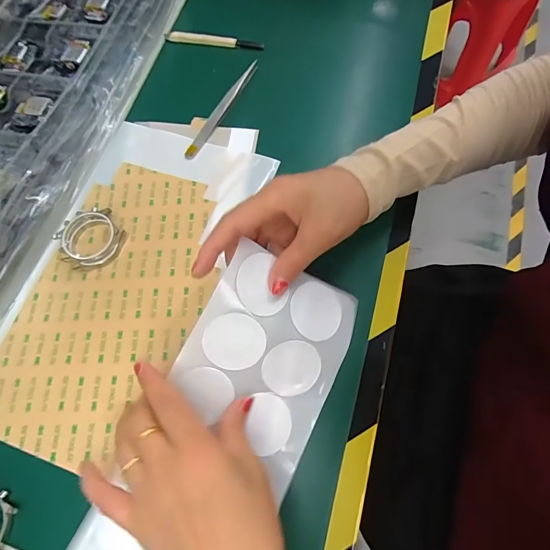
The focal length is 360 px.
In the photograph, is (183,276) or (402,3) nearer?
(183,276)

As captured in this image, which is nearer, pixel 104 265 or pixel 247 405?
pixel 247 405

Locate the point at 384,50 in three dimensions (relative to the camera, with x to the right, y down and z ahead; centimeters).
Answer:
(11.9, -24.4, 39.2)

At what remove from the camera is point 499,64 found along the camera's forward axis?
4.229 ft

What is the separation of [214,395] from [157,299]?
9.8 centimetres

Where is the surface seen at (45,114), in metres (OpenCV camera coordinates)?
(-0.207, -0.144, 0.326)

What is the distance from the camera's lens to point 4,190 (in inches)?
11.96

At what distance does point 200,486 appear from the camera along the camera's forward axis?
18.8 centimetres

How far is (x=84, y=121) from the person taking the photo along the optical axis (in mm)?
345

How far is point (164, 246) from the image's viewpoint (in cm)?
31.8

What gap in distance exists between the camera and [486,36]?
1.09 m

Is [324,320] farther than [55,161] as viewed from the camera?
No

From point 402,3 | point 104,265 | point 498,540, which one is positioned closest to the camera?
point 498,540

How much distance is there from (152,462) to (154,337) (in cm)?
10.5

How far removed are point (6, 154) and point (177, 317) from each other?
21.2 cm

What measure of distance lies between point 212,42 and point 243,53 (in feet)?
0.13

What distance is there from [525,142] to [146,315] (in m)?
0.34

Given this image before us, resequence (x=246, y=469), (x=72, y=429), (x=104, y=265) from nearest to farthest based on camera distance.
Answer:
(x=246, y=469) < (x=72, y=429) < (x=104, y=265)

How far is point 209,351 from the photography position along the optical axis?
9.84 inches

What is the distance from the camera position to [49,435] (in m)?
0.27

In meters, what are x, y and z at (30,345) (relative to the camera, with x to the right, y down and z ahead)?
(-0.200, 0.058, 0.297)

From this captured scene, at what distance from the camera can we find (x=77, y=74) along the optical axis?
0.35 m

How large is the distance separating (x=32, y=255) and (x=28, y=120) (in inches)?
4.84
